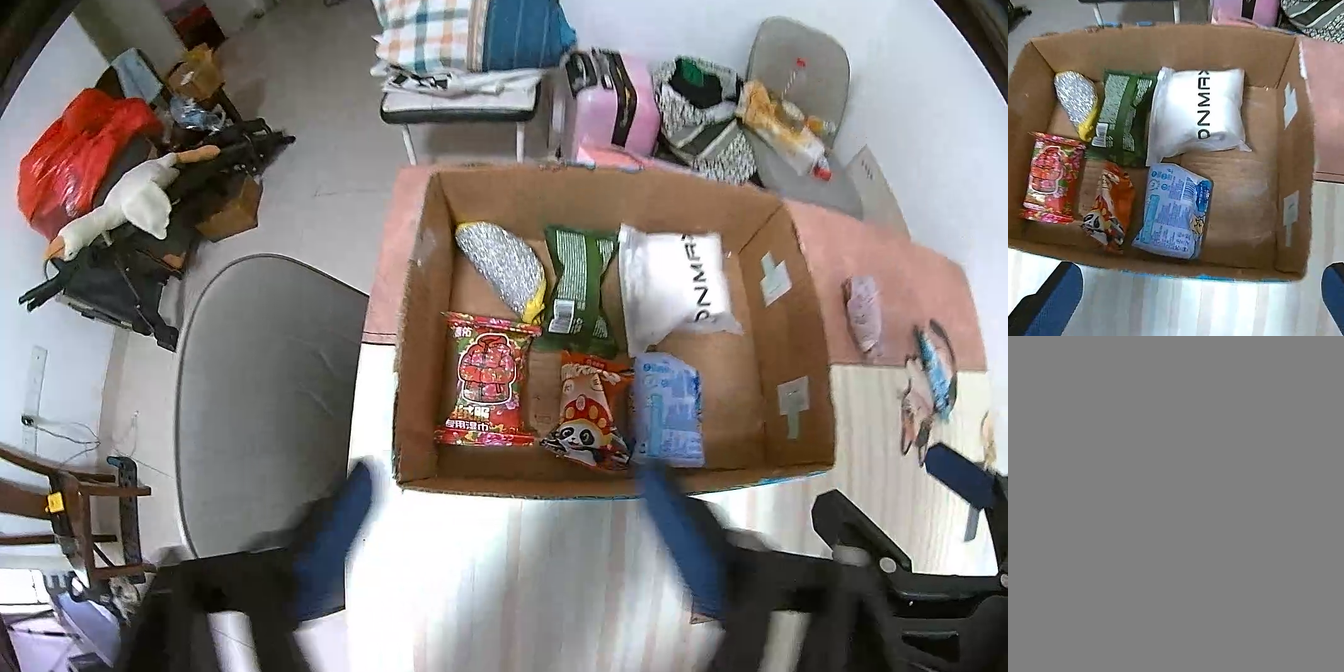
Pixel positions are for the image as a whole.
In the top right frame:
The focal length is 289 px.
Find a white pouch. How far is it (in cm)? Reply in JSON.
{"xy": [1203, 110], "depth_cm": 30.3}
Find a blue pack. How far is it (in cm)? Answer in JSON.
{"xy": [1175, 213], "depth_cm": 29.5}
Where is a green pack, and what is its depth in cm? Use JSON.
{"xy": [1123, 117], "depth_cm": 32.8}
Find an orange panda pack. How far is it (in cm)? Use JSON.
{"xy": [1107, 205], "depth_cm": 28.7}
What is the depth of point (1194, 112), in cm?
30.4
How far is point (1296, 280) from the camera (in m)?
0.209
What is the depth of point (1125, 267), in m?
0.225
